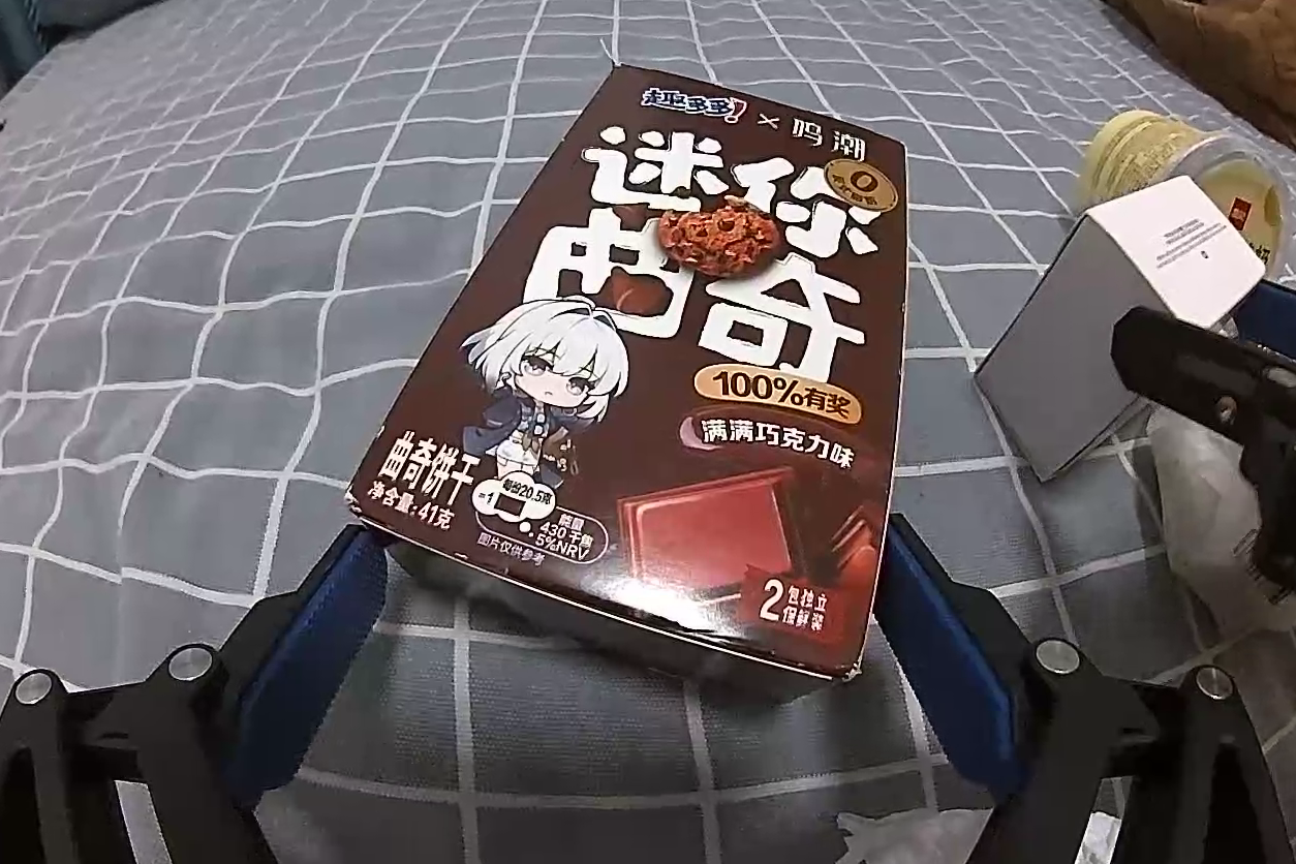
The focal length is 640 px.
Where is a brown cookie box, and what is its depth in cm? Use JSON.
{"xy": [679, 348], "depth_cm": 11.8}
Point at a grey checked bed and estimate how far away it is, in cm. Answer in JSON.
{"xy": [214, 266], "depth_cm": 20.0}
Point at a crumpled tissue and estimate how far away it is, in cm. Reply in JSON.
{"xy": [896, 855], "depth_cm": 9.1}
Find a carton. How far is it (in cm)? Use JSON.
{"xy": [1062, 334], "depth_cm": 12.9}
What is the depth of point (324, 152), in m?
0.251
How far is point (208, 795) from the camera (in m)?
0.044
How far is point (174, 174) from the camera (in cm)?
25.3
